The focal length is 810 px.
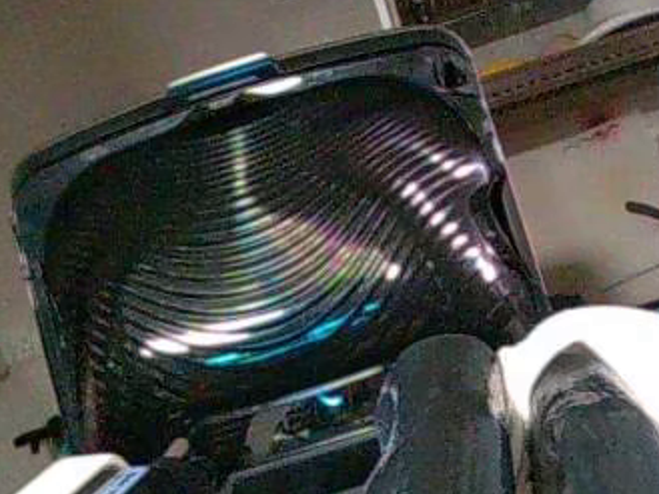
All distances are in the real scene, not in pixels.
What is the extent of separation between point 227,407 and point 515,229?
326mm

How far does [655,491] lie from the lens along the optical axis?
62 mm

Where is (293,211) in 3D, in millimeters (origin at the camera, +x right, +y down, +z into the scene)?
(-32, -33, 766)

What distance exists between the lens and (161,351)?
0.793 meters

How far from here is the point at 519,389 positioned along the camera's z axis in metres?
0.088

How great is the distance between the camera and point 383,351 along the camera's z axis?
29.05 inches

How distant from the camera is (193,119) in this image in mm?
803

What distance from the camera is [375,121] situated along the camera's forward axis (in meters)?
0.757

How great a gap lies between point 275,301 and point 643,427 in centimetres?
69.5

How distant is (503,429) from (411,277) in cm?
65.7

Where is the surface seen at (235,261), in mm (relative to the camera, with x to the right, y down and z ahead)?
(-87, 15, 777)

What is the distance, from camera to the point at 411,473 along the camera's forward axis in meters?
0.067

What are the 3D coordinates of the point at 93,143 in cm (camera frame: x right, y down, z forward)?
(-23.0, -10.1, 83.6)

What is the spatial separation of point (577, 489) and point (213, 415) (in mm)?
748

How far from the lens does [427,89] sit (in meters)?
0.752

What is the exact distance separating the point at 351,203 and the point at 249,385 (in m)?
0.199

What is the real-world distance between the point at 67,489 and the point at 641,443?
4.97 inches

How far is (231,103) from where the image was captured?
791 millimetres
